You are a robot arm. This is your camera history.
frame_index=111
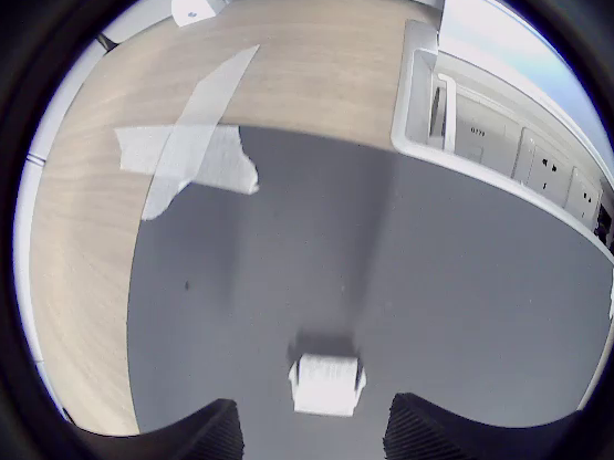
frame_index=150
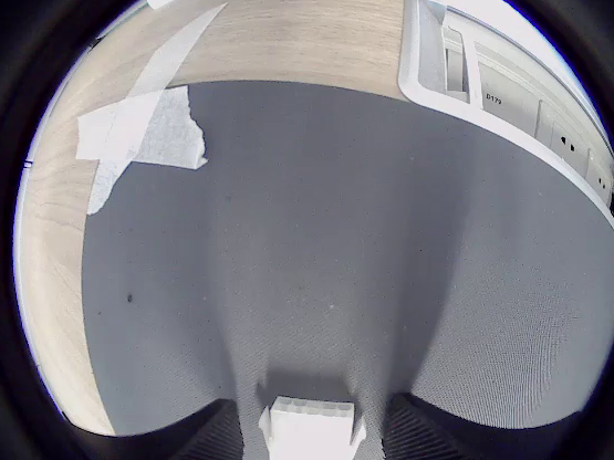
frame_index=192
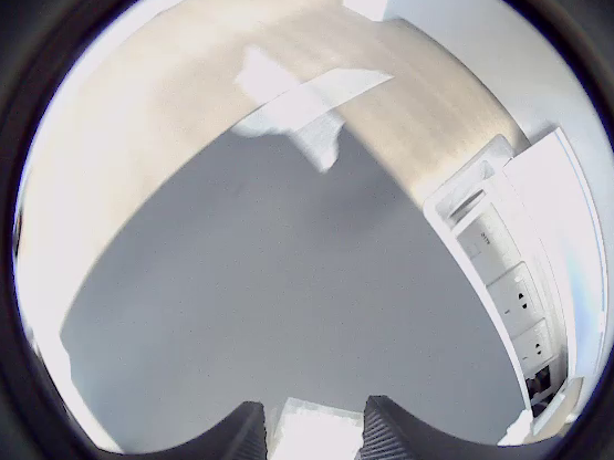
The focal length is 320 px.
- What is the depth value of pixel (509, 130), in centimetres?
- 18.9 cm
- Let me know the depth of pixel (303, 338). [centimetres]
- 17.2 cm
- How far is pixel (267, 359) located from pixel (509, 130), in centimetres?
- 25.2 cm
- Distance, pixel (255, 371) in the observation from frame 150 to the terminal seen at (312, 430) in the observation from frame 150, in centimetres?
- 2.5 cm
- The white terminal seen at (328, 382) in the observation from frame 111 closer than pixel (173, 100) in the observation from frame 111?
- Yes
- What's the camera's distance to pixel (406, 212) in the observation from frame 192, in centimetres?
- 18.0 cm
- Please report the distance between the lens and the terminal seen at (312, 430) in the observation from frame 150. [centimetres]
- 6.6 cm
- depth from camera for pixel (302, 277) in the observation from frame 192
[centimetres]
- 17.6 cm
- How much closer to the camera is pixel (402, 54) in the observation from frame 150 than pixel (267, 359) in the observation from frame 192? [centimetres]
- 9.2 cm
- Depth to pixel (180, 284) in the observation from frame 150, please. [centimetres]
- 8.5 cm
